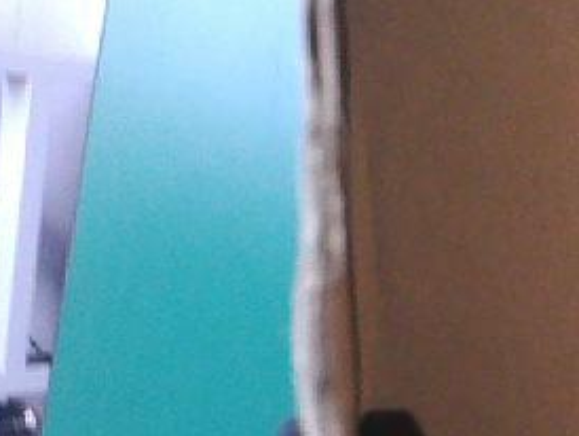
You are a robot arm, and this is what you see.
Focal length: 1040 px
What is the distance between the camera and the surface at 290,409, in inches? 16 inches
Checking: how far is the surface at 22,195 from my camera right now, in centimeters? 206 centimeters
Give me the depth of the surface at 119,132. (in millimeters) 512 millimeters
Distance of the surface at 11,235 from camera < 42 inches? no
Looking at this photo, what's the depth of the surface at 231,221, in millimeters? 449 millimeters
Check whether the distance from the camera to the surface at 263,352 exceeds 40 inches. no
